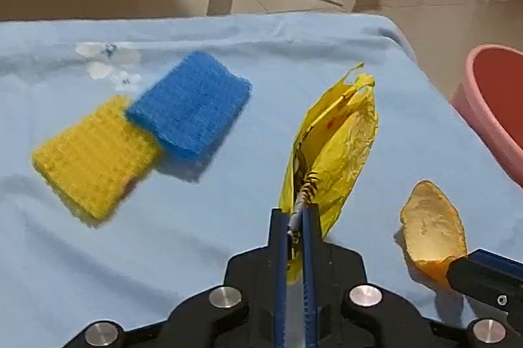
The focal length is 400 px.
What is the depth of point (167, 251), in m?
0.193
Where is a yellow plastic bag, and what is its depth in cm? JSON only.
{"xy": [337, 143], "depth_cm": 14.9}
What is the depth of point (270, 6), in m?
1.384
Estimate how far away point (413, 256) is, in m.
0.216
